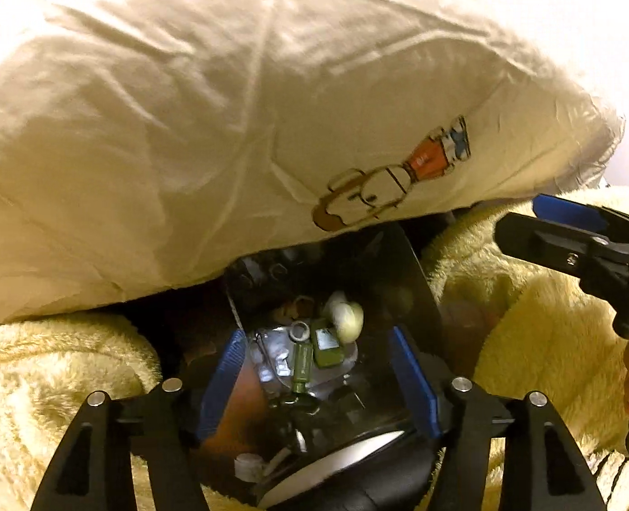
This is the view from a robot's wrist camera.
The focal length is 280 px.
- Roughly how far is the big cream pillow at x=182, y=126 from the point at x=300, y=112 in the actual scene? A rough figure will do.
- 4 cm
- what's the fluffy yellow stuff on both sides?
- it looks like a soft, plush blanket or towel.
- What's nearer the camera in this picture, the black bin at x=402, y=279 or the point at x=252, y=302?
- the point at x=252, y=302
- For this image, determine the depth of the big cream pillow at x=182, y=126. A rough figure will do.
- 8 cm
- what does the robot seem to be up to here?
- it seems to be reaching its gripper toward a dark container of small items.
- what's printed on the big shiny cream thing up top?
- a cartoon character in a red top
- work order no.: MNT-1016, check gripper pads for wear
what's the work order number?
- MNT-1016
